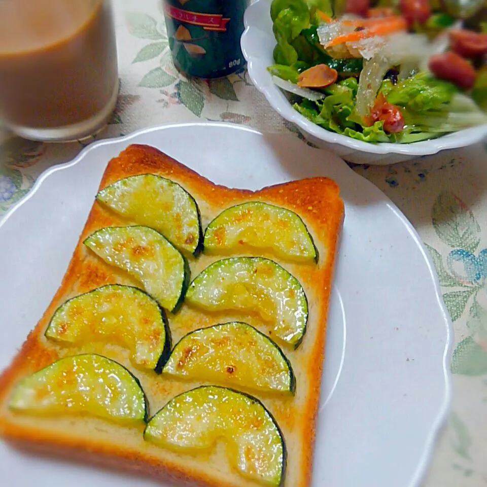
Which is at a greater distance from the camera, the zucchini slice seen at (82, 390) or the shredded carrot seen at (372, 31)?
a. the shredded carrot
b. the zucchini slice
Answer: a
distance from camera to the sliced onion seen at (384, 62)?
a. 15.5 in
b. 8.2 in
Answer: a
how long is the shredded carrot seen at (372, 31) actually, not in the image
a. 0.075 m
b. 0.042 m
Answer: b
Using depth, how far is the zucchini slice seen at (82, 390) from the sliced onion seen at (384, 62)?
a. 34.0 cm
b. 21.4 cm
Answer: b
